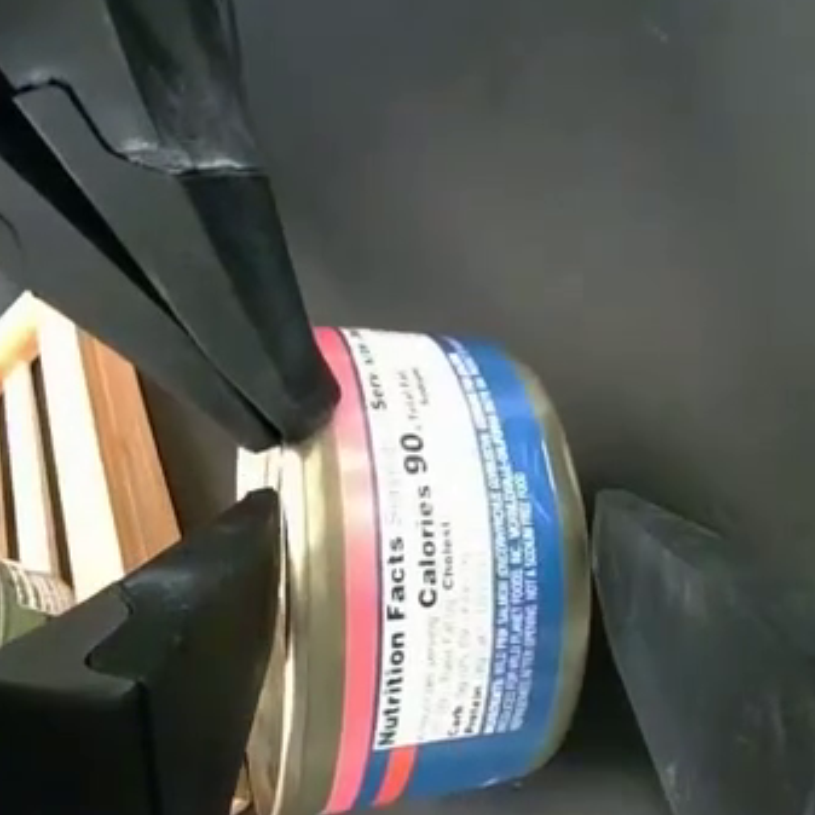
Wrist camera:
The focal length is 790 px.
(1) Quick one: lateral offset from the jaws to the blue-and-red labelled round tin at x=451, y=574? Use mm.
Solution: 2mm right.
